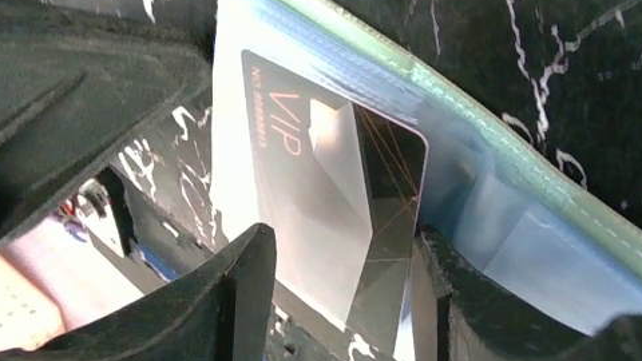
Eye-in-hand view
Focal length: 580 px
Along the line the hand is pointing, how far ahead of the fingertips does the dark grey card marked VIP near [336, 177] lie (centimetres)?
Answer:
0.8 centimetres
